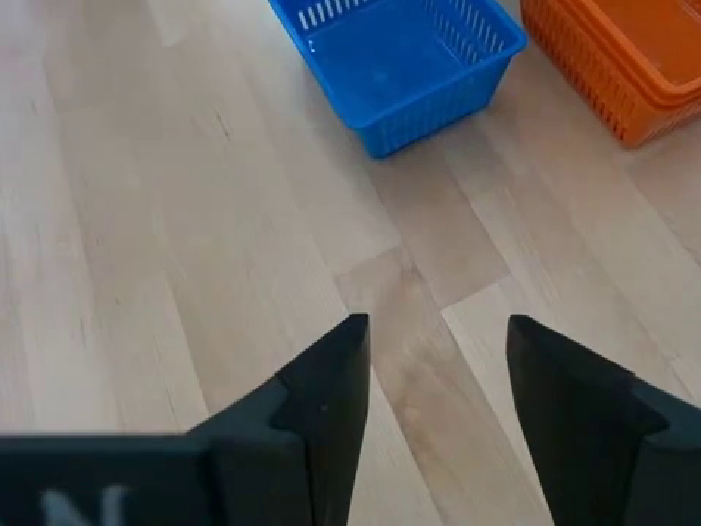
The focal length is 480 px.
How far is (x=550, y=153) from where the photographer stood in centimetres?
29.7

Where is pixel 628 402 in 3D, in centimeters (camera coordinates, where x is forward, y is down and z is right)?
(6.3, 2.0, 3.9)

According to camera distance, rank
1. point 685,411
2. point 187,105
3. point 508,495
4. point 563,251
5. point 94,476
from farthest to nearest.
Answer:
point 187,105, point 563,251, point 508,495, point 685,411, point 94,476

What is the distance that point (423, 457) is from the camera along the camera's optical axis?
244 millimetres

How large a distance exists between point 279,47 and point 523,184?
217 millimetres

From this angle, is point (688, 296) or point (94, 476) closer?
point (94, 476)

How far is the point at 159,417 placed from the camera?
0.279m

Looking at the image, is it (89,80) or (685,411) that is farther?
(89,80)

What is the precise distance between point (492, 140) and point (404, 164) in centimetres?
6.1

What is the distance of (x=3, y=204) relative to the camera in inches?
14.21

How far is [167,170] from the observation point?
347 millimetres

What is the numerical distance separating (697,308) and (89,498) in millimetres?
296

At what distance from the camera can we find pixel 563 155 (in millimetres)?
295

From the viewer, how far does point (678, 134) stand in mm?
285

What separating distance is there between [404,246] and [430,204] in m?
0.033

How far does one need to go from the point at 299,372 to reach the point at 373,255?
0.218 meters

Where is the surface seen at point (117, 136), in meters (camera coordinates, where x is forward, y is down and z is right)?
(0.367, -0.093, -0.170)

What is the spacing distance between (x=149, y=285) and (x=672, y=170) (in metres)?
0.336

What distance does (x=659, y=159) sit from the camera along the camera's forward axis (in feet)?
0.922

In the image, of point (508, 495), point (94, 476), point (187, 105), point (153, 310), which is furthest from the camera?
point (187, 105)

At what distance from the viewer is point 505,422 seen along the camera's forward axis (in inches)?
9.54

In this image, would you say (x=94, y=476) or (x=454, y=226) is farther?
(x=454, y=226)

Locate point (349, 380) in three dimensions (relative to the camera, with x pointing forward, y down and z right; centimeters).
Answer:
(8.0, 2.0, 0.0)
